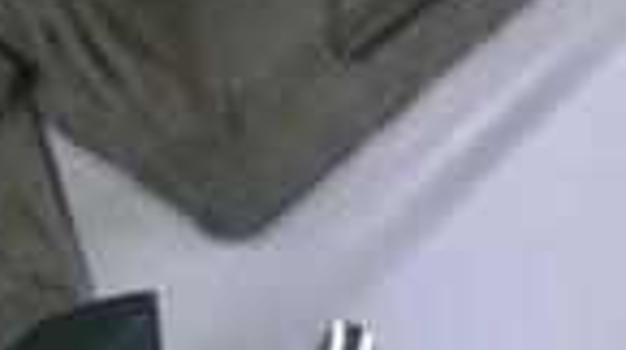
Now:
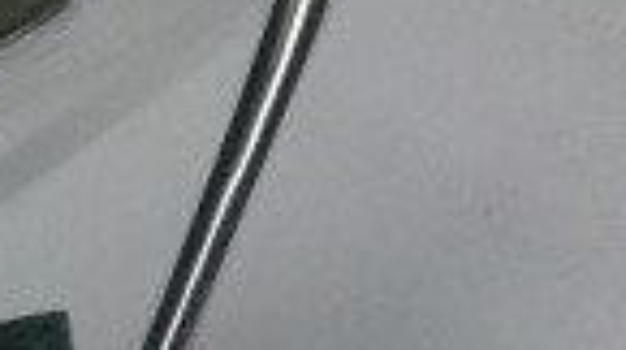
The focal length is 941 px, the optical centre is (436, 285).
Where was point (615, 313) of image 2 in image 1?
out of view
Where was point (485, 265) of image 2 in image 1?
out of view
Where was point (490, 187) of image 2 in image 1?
out of view
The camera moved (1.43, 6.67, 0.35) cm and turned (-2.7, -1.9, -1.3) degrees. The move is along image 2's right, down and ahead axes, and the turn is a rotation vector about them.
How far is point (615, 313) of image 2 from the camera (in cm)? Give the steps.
Match in image 1: out of view, so can't triangulate
Estimated depth: about 16.0 cm
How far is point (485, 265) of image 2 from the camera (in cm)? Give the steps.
Match in image 1: out of view, so can't triangulate
Estimated depth: about 16.4 cm
